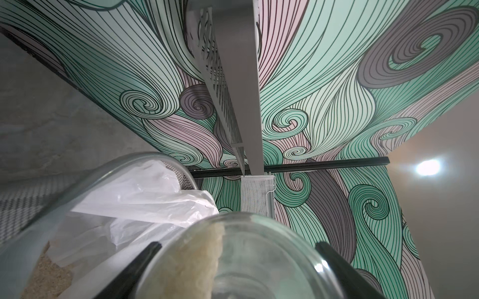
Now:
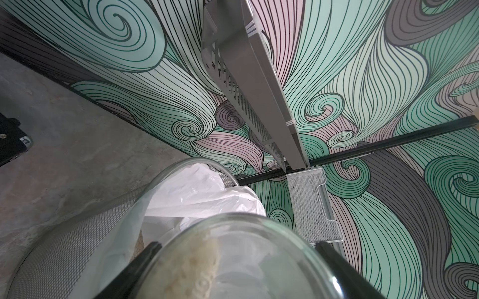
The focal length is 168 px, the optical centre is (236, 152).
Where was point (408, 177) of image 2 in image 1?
[337, 196]
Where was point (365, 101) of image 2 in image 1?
[324, 125]
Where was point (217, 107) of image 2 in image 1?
[184, 89]
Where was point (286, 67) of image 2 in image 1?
[269, 70]
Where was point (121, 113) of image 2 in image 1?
[43, 56]
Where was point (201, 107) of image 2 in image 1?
[164, 83]
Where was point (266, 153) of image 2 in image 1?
[227, 151]
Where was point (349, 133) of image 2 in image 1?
[303, 149]
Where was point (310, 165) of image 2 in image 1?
[264, 171]
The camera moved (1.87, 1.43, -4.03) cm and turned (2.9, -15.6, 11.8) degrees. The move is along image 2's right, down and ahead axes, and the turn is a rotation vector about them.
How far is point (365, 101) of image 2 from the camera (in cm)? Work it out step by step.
Match in image 1: (324, 125)
Lens distortion: small
With the camera's turn undone = (324, 125) rotated by (-2.9, 15.6, -11.8) degrees = (383, 103)
Parallax in x = 383 - 365 = 18 px
Pixels from centre = 383 - 236 = 147 px
Depth = (focal length * move right - pixels from centre * move ahead) / parallax = (168 * 1.87 - 147 * (-4.03)) / 18 = (314.16 - (-592.41)) / 18 = 906.57 / 18 = 50.4 cm
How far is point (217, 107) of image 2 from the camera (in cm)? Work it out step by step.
Match in image 1: (184, 89)
Lens distortion: small
With the camera's turn undone = (184, 89) rotated by (-2.9, 15.6, -11.8) degrees = (221, 108)
Parallax in x = 221 - 217 = 4 px, too small to triangulate
Estimated depth: about 48.6 cm
